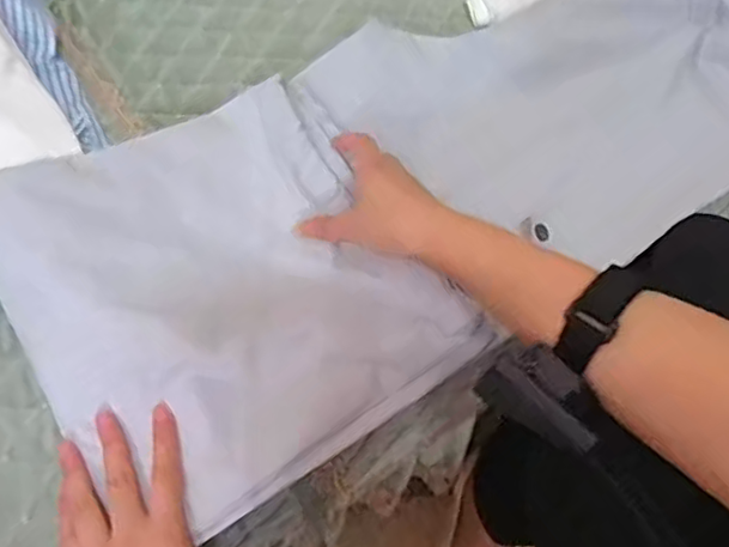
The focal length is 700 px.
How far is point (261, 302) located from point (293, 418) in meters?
0.09

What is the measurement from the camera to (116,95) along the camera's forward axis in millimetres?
646

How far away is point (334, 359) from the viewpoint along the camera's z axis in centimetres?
48.3

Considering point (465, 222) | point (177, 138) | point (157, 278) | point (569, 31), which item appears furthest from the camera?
point (569, 31)

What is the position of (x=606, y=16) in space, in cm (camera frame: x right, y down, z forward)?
(22.9, -24.4, 65.5)

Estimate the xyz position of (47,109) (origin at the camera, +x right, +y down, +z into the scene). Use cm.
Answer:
(-25.7, -13.3, 56.0)

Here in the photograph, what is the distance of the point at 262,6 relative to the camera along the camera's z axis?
0.71 meters

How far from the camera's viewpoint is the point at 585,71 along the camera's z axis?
25.62 inches

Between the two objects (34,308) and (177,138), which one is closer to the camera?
(34,308)

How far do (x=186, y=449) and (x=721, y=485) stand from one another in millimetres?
312

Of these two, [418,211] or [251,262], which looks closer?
[418,211]

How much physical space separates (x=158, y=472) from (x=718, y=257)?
0.45 m

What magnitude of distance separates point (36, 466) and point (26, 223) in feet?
0.55

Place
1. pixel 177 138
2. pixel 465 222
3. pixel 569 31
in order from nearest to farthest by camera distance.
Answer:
pixel 465 222 → pixel 177 138 → pixel 569 31

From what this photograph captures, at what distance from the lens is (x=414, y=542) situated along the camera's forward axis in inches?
34.09

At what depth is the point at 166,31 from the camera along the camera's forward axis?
690mm

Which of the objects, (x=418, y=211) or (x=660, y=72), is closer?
(x=418, y=211)

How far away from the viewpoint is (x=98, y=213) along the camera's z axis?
516 mm

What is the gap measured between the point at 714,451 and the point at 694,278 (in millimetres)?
246

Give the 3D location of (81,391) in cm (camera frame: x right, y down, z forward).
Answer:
(-19.1, 8.0, 47.1)

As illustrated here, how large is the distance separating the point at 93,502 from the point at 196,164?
0.857ft

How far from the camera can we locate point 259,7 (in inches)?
28.13

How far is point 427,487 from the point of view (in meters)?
0.85
